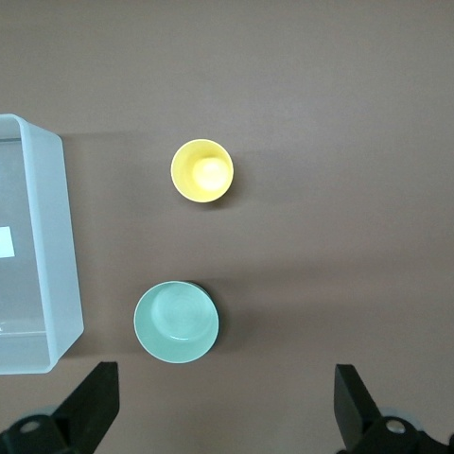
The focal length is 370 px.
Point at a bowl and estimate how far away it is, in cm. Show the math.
Pixel: (176, 323)
Edges: (133, 322), (218, 322)
Apparent size = 218 - 133 = 85 px
True size ≈ 12.5 cm
Distance from the camera = focal length · true size / apparent size = 370 · 12.5 / 85 = 54.4 cm
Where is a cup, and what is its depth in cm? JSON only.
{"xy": [201, 172], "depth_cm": 52.8}
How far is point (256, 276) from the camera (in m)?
0.56
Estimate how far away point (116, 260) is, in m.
0.56
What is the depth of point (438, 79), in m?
0.51
